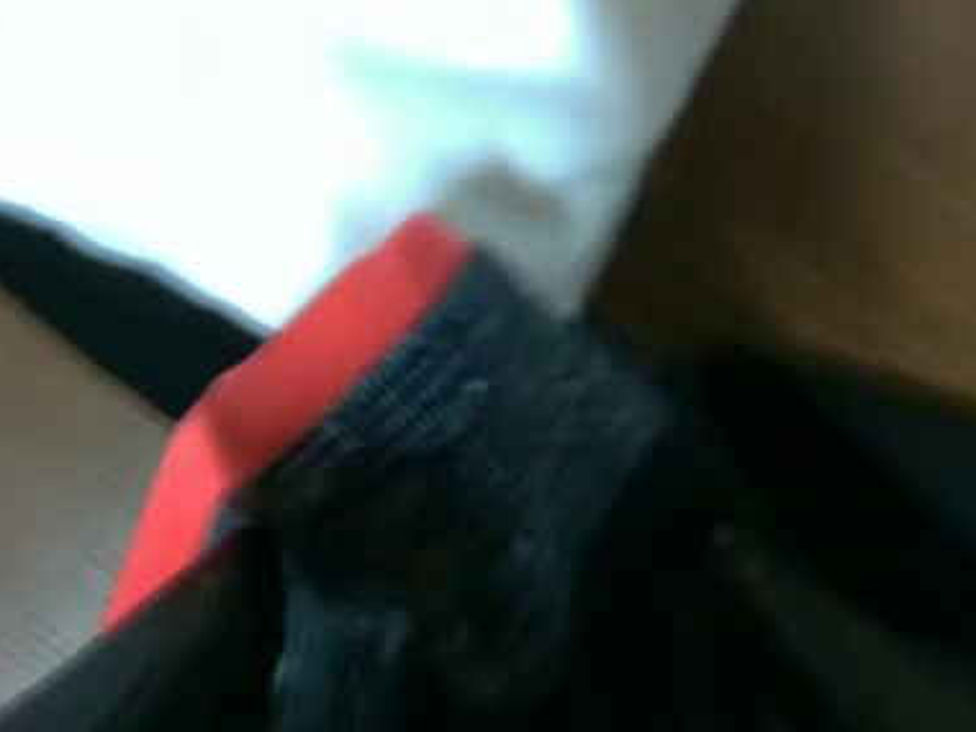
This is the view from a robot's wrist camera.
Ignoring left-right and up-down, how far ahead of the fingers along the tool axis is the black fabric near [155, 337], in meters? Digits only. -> 0.088
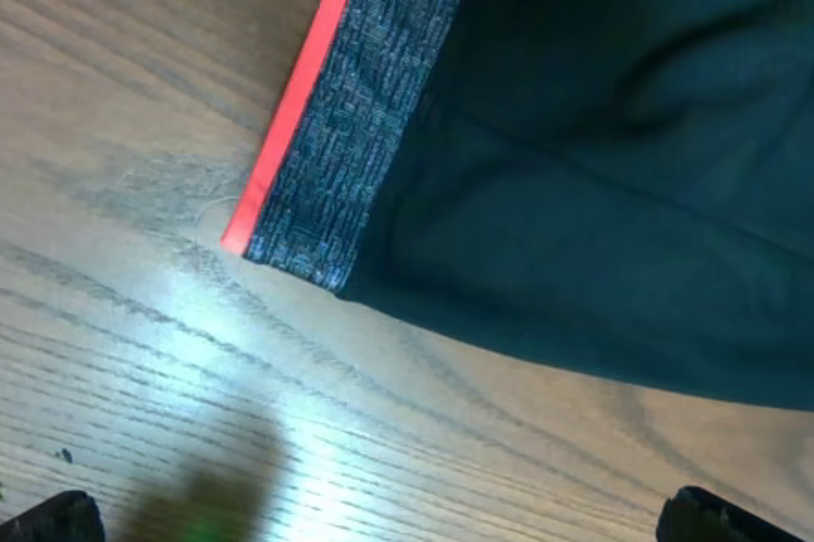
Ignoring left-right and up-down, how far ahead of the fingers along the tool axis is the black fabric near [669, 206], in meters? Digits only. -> 0.163
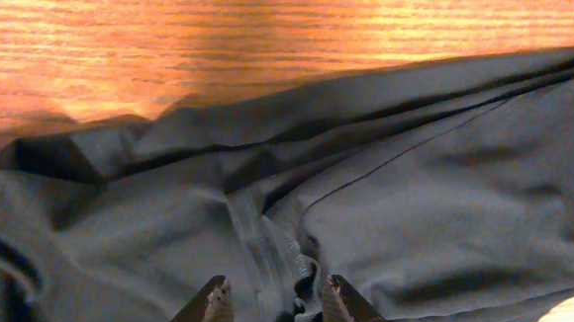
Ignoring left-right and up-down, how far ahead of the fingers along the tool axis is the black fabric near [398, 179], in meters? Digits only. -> 0.097
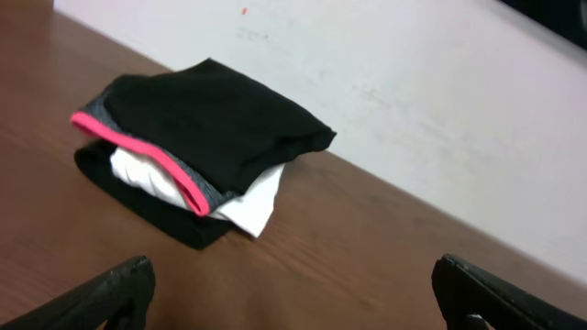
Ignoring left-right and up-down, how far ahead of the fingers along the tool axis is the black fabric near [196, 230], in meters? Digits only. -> 0.160
